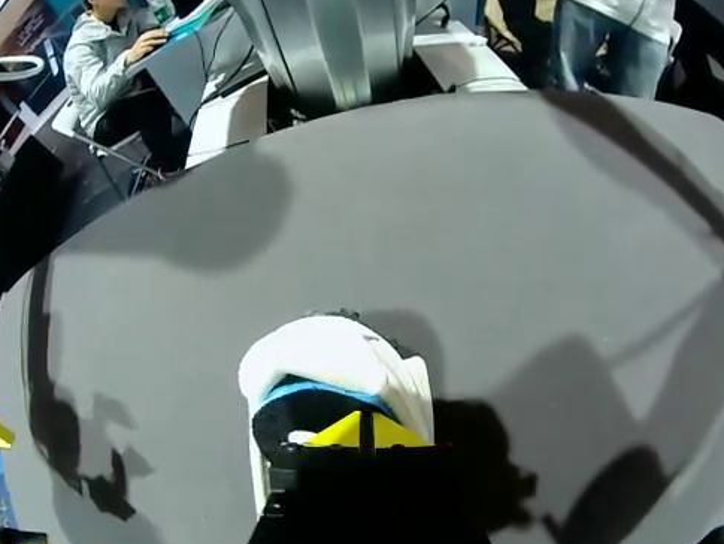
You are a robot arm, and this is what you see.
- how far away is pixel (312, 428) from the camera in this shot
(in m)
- I'd estimate 0.107 meters.
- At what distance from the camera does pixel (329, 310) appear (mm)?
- The camera is 222 millimeters from pixel (329, 310).
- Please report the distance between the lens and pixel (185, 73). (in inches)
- About 29.6 inches.
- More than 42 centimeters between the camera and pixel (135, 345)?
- no
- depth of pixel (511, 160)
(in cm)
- Somewhere near 25.0 centimeters.
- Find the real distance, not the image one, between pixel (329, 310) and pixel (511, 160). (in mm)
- Looks like 204 millimeters.
